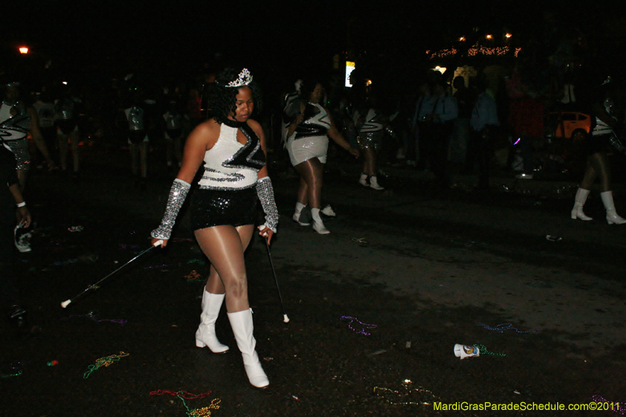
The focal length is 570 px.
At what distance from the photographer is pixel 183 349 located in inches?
162

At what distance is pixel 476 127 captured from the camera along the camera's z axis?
39.0 feet

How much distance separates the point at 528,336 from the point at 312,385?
5.80 feet

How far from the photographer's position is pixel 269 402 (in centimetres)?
338

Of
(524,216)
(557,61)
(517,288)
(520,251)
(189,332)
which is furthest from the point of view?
(557,61)

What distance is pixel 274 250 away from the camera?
6.79 meters

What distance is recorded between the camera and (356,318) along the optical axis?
4.68 metres

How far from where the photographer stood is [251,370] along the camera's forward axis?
357cm

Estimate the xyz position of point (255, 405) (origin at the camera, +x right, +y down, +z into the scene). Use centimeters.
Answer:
(-34, 115, 334)

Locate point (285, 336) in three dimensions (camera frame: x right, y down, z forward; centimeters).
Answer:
(-21, 97, 434)

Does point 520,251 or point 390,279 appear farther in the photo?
point 520,251

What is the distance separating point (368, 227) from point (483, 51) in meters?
24.5

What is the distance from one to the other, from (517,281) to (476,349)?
1.84 m

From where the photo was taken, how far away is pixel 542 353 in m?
4.00

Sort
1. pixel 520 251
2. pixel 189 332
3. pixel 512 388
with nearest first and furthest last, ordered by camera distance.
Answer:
pixel 512 388 → pixel 189 332 → pixel 520 251

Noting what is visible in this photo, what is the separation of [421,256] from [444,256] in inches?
10.5

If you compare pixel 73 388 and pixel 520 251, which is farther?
pixel 520 251

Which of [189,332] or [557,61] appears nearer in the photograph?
[189,332]

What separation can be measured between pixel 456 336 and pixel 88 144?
910 inches

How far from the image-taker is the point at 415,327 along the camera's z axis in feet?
14.7

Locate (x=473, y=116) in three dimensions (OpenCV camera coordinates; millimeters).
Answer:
(3355, -1926, 11906)

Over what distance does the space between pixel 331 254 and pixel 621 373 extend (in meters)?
3.46

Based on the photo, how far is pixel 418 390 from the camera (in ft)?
11.4
